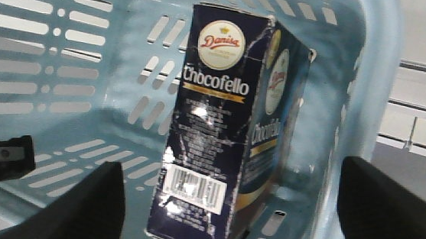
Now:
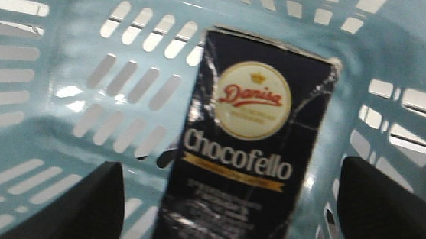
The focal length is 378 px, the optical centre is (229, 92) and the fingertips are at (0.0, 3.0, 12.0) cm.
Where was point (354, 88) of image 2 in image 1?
[345, 71]
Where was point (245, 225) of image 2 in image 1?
[221, 126]
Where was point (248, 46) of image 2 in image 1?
[219, 12]
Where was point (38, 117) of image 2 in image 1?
[102, 108]
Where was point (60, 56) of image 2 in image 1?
[118, 60]
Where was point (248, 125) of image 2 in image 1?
[219, 60]
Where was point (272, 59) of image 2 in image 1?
[233, 18]
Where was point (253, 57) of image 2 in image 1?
[221, 18]
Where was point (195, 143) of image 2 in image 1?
[189, 75]
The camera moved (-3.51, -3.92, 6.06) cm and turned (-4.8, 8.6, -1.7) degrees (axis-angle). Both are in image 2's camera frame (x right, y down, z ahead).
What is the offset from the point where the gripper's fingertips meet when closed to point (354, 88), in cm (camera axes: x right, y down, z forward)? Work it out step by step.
In image 1: (345, 71)
Lens distortion: small
With the camera's turn undone = (345, 71) rotated by (4.8, -8.6, 1.7) degrees = (287, 43)
Disparity in x = 287 - 354 = -67 px
Pixels from centre = 287 - 229 = 58 px
Depth = (focal length * move right - pixels from centre * move ahead) / disparity = (378 * (-3.51) - 58 * 6.06) / (-67) = (-1326.78 - 351.48) / (-67) = -1678.26 / (-67) = 25.0 cm
Right of the camera = (x - centre x) * depth / focal length = (354 - 229) * 25.0 / 378 = 8.3 cm
Down from the camera = (y - centre y) * depth / focal length = (88 - 92) * 25.0 / 378 = -0.3 cm
Offset = (right, down, depth) - fingertips = (8.3, -0.3, 25.0) - (0.0, 3.0, 12.0) = (8.3, -3.3, 13.0) cm
Between the fingers? no
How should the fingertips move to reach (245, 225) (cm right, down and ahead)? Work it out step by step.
In image 1: (221, 126)
Lens distortion: small
With the camera's turn undone = (221, 126) rotated by (4.8, -8.6, 1.7) degrees = (163, 93)
Disparity in y = 93 - 225 = -132 px
Pixels from centre = 93 - 92 = 1 px
Depth = (focal length * move down - pixels from centre * move ahead) / disparity = (378 * (-3.92) - 1 * 6.06) / (-132) = (-1481.76 - 6.06) / (-132) = -1487.82 / (-132) = 11.3 cm
Right of the camera = (x - centre x) * depth / focal length = (245 - 229) * 11.3 / 378 = 0.5 cm
Down from the camera = (y - centre y) * depth / focal length = (225 - 92) * 11.3 / 378 = 4.0 cm
Offset = (right, down, depth) - fingertips = (0.5, 4.0, 11.3) - (0.0, 3.0, 12.0) = (0.5, 1.0, -0.7) cm
Between the fingers? yes
